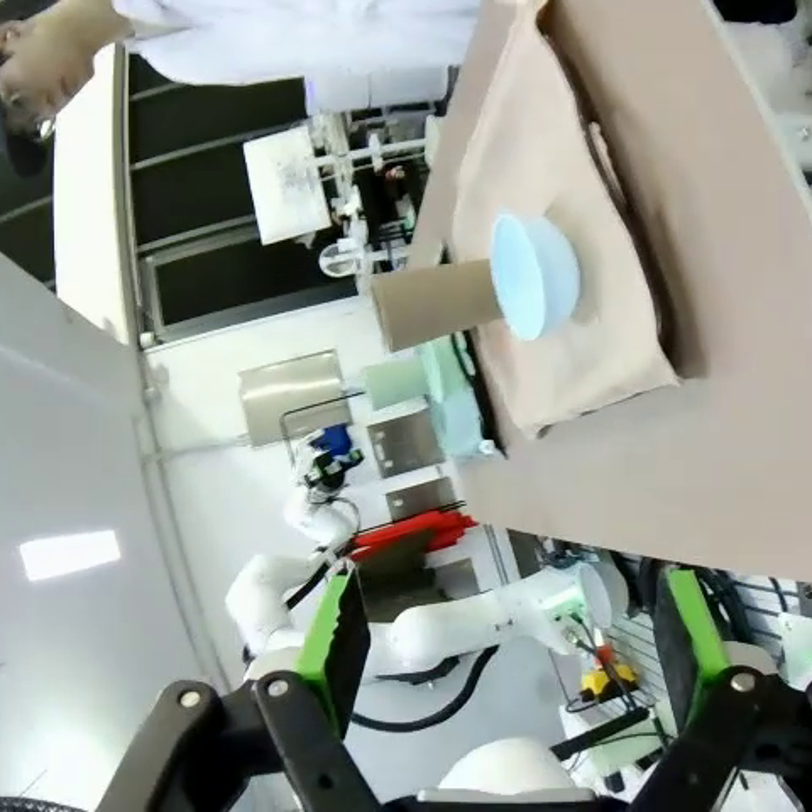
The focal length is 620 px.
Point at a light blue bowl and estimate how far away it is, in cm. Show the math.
Position in the image: (533, 261)
Edge pixels: (534, 217), (534, 337)
Size in pixels = 337 − 217 = 120 px
True size ≈ 10.3 cm
Distance = focal length × true size / size in pixels = 620 × 10.3 / 120 = 53.2 cm
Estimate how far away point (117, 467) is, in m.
3.30
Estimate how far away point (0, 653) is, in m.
1.63
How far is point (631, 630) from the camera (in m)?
1.03
